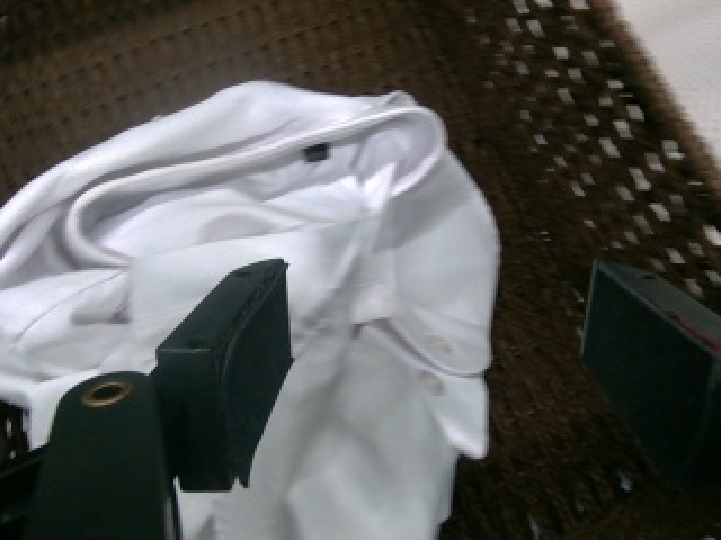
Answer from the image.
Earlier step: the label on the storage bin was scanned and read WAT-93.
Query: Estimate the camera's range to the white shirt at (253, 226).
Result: 8.7in.
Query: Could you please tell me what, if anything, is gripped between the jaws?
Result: Nothing; the jaws are open.
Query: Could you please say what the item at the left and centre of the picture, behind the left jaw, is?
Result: It is a crumpled white shirt.
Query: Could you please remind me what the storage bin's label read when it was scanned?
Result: The storage bin's label read WAT-93.
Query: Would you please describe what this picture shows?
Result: A crumpled white shirt with a collar and buttons lies on a dark brown woven surface, with a gripper's two dark jaws open in front of it.
